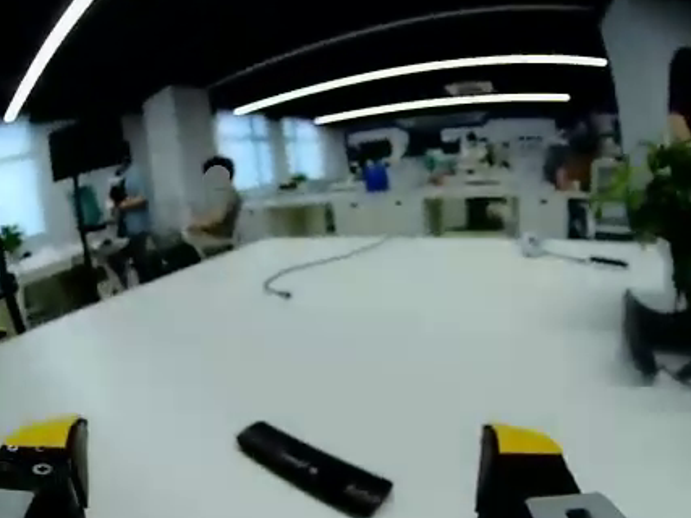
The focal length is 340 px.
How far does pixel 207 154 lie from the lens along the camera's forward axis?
3.578 meters

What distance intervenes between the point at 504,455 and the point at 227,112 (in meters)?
5.283

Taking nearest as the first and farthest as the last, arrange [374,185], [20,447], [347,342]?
[20,447]
[347,342]
[374,185]

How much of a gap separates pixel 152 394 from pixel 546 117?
5742 mm

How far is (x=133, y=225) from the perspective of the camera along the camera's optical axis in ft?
6.757

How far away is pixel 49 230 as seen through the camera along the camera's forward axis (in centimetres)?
285.2

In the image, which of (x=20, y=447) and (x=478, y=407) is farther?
(x=478, y=407)

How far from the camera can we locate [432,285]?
26.08 inches

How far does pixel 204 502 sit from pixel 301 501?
0.078 meters

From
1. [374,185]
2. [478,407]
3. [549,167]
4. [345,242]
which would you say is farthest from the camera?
[374,185]

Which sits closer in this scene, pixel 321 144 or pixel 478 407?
pixel 478 407

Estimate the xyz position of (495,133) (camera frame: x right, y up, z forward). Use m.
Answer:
(2.392, 1.883, 4.701)

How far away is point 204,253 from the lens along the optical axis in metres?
2.170

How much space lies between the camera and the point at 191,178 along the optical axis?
3370 millimetres

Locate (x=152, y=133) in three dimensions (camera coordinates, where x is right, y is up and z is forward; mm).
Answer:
(-2103, 1437, 3222)

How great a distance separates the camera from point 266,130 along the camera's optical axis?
16.976ft

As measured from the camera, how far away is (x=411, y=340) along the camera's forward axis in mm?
460

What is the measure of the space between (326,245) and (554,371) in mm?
853

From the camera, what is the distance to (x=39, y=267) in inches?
55.35

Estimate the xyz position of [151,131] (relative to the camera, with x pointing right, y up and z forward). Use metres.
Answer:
(-2.132, 1.465, 3.228)

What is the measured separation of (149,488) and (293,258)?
0.797 meters

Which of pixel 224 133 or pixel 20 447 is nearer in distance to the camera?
pixel 20 447

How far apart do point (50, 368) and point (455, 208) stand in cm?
400.5
